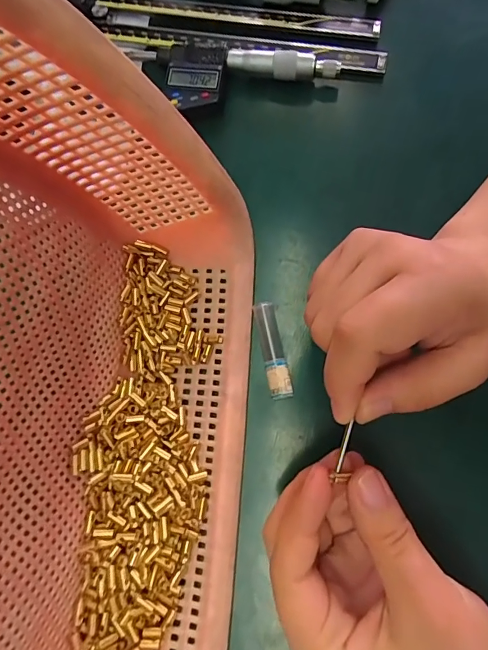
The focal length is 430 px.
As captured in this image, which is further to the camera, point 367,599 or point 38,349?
point 38,349

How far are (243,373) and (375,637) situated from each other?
133 mm

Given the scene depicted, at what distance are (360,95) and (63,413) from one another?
0.915 feet

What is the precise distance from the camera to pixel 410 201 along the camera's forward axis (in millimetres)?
345

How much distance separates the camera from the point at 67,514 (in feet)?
0.758

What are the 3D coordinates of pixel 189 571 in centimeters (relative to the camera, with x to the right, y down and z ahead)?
(-2.7, 12.6, 23.9)

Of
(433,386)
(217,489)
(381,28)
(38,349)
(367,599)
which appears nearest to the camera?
(433,386)

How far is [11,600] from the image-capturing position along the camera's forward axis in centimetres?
20.0

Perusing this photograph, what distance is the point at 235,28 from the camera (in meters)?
0.295

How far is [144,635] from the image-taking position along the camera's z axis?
0.234 meters

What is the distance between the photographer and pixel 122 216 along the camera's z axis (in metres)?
0.249

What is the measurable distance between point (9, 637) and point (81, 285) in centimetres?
15.2

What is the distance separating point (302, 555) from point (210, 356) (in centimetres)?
12.1

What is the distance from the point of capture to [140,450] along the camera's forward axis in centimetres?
24.0

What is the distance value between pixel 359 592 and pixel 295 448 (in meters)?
0.177

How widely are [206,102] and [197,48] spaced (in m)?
0.042

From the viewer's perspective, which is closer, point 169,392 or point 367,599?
point 367,599

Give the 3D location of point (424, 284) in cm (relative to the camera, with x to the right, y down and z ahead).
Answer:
(6.4, -1.5, 14.6)

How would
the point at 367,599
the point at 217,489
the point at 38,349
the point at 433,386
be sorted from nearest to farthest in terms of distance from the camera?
the point at 433,386
the point at 367,599
the point at 38,349
the point at 217,489

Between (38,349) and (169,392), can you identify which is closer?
(38,349)

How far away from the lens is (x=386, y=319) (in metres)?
0.145

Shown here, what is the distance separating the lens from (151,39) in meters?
0.304

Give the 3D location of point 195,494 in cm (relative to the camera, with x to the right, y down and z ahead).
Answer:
(-2.4, 8.8, 23.8)
